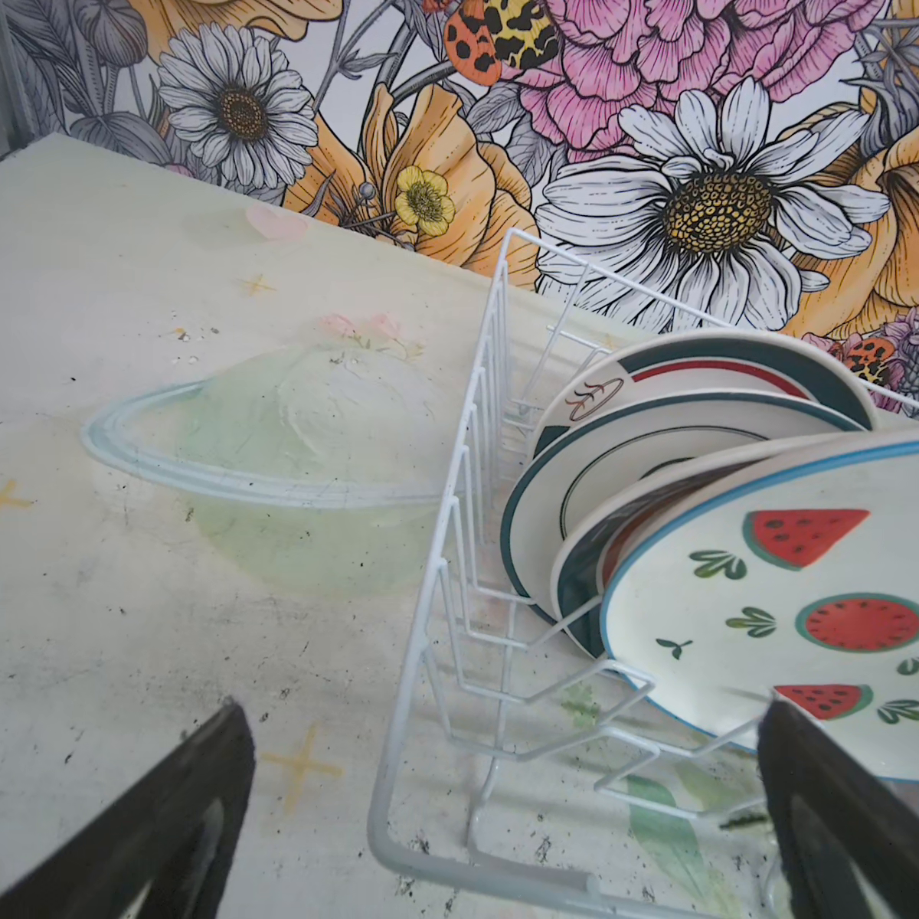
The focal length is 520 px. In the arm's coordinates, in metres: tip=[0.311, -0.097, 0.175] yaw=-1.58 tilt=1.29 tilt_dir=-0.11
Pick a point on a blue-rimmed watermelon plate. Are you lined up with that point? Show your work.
Blue-rimmed watermelon plate: pixel (907, 588)
Where the gripper would land if lowered vertically: (362, 891)
Offset right in the picture ~ 0.143 m
Offset up in the picture ~ 0.058 m
Picture right, in the arm's axes = (cos(yaw), sin(yaw)) = (cos(-1.58), sin(-1.58)) = (-0.009, -1.000)
Picture up, in the arm's axes = (-sin(yaw), cos(yaw)) = (1.000, -0.009)
Move = offset right * picture right + offset up * picture up = 0.143 * (-0.009, -1.000) + 0.058 * (1.000, -0.009) = (0.057, -0.144) m
Target = tip + move = (0.311, -0.097) + (0.057, -0.144) = (0.368, -0.241) m
Length of the move = sqrt(0.057**2 + (-0.144)**2) = 0.155 m
Lined up (within 0.02 m)? 0.155 >= 0.02, so no
